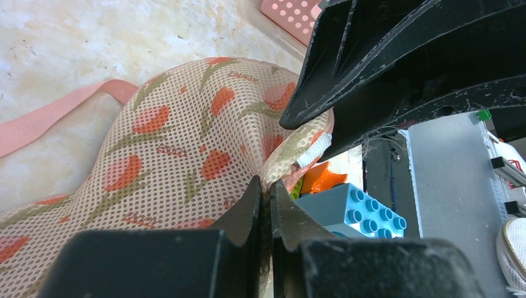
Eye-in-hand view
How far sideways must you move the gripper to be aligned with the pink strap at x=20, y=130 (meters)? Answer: About 0.179 m left, I think.
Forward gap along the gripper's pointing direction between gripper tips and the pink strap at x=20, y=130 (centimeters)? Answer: That'd be 5.2 cm.
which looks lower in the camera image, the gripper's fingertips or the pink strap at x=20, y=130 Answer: In the camera image, the gripper's fingertips appear lower than the pink strap at x=20, y=130.
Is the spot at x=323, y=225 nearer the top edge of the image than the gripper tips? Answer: No.
